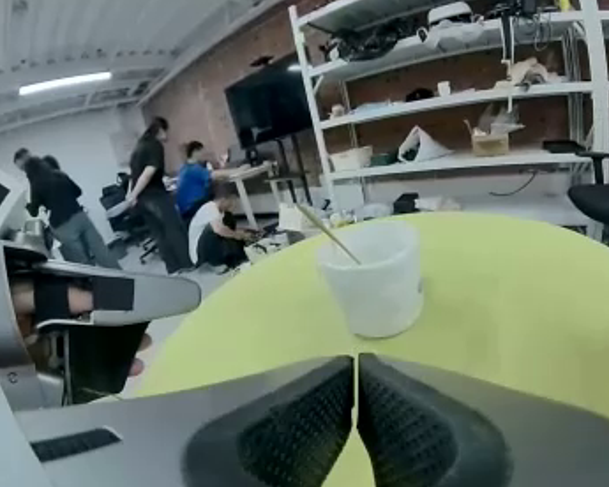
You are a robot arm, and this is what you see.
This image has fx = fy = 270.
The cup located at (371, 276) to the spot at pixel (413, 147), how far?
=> 204 centimetres.
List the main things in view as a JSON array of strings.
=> ["white cup", "thin stick", "table", "gripper jaws", "people", "shelving unit", "large dark screen", "ceiling light", "chair"]
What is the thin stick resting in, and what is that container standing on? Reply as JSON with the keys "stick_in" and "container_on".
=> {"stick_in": "white cup", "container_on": "yellow-green round table"}
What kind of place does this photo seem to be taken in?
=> An indoor workshop or lab
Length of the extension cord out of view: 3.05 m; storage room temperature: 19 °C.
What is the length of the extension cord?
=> The extension cord is 3.05 m long.
